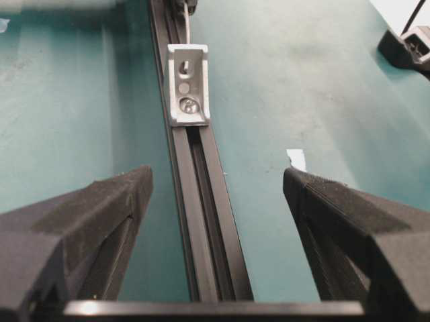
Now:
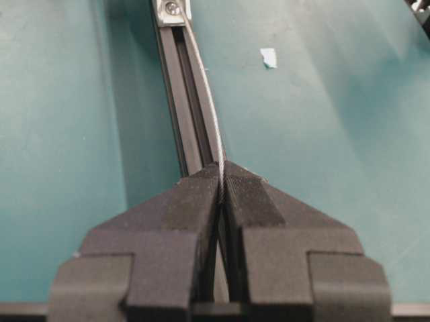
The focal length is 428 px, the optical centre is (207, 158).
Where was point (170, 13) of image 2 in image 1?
[186, 110]
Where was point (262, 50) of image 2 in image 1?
[289, 151]
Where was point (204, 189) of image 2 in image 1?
moved
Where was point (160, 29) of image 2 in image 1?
[173, 129]
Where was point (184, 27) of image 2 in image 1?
[201, 127]
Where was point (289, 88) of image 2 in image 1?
hidden
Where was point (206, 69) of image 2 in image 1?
[225, 174]
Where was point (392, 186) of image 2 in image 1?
out of view
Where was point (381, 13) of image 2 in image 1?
[418, 110]
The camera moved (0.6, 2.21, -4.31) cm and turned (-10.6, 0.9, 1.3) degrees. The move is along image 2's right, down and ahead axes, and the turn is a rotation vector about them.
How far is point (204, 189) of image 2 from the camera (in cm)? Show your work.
Match in image 1: it moved, so can't triangulate
Depth by eye ≈ 9.8 cm
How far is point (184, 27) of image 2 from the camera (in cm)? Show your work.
Match in image 1: (201, 127)
Lens distortion: small
Corrected for the turn = (201, 127) rotated by (10.6, -0.9, -1.3) degrees = (192, 46)
Parallax in y = 46 − 27 = 19 px
Pixels from centre = 46 − 158 = -112 px
Depth = (focal length × move down − pixels from centre × move ahead) ÷ parallax = (428 × 2.21 − (-112) × (-4.31)) ÷ 19 = (945.88 − 482.72) ÷ 19 = 463.16 ÷ 19 = 24.4 cm
